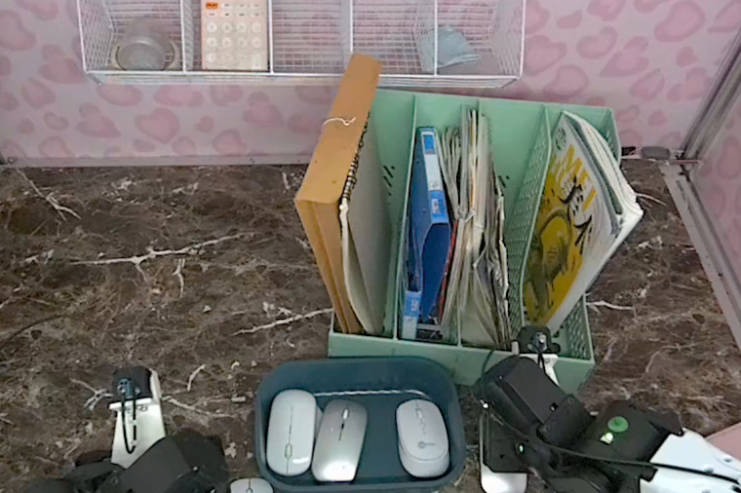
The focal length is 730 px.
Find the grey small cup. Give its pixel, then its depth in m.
(453, 49), 1.022 m
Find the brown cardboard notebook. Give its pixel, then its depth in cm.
(319, 208), 74.3 cm
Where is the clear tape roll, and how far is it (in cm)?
(135, 53), 98.6 cm
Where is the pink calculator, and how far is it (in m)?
(234, 20), 0.959 m
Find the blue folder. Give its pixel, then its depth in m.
(428, 238), 0.869 m
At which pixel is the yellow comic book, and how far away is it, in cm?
(589, 205), 85.4 cm
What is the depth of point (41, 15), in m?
1.06
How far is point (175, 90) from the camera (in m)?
1.17
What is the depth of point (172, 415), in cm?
94.3
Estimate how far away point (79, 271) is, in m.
1.09
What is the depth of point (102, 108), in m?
1.19
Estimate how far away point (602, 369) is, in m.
0.98
